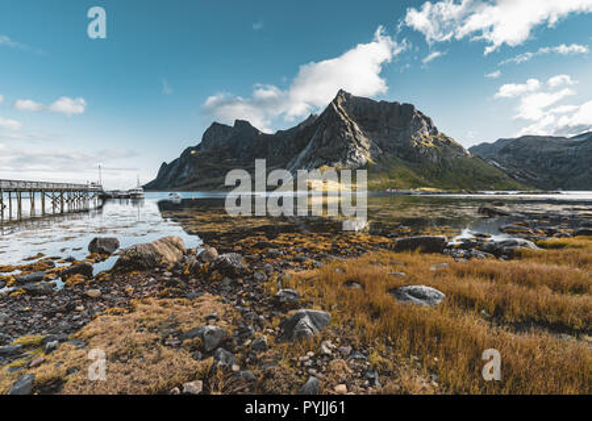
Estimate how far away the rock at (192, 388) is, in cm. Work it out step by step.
Edges: (182, 387), (203, 387)
True size ≈ 39.8 cm
Size in the image = 203 - 182 = 21 px
Focal length ≈ 230 px
Depth = focal length · true size / size in the image = 230 · 39.8 / 21 = 435.9 cm
